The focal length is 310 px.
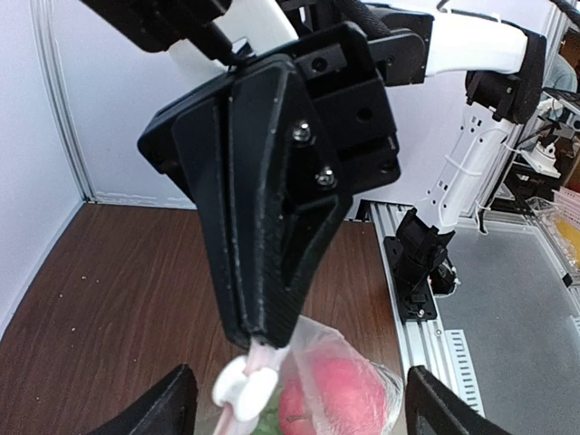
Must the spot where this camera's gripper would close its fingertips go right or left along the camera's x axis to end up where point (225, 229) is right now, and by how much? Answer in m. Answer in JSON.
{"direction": "left", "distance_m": 0.020}

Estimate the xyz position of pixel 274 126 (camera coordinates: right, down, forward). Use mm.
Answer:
(-6, -27, 81)

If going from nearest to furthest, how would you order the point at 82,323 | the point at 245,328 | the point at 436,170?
the point at 245,328
the point at 82,323
the point at 436,170

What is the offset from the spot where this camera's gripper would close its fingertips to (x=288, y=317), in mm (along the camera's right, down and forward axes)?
(-3, -30, -18)

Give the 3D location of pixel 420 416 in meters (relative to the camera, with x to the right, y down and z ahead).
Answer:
(0.039, 0.059, 0.077)

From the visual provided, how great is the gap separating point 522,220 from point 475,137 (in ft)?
1.885

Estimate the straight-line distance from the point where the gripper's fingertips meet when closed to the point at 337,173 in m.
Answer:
0.077

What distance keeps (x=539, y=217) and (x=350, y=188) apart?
38.83 inches

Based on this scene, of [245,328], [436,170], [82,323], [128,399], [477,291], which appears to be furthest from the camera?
[436,170]

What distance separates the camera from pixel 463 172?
37.2 centimetres

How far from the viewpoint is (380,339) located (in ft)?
1.491

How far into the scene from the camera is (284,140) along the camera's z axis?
0.083 m

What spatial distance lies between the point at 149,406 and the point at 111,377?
1.360 feet

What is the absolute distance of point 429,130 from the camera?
1.893 ft

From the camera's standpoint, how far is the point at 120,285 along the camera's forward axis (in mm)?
479

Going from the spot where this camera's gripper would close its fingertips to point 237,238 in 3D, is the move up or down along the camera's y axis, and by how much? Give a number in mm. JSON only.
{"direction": "up", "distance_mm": 50}

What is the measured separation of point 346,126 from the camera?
0.373ft

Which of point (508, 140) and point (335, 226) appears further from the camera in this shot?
point (508, 140)

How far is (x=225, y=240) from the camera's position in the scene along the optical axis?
0.075 meters

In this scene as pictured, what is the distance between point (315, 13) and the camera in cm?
14.9

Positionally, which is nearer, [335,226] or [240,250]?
[240,250]

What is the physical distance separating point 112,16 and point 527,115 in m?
0.430

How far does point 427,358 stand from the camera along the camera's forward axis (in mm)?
428

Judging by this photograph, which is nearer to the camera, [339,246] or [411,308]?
[411,308]

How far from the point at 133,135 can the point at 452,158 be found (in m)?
0.622

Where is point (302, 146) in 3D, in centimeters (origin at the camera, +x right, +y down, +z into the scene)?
(0.1, -2.6, 9.7)

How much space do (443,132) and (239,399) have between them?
653mm
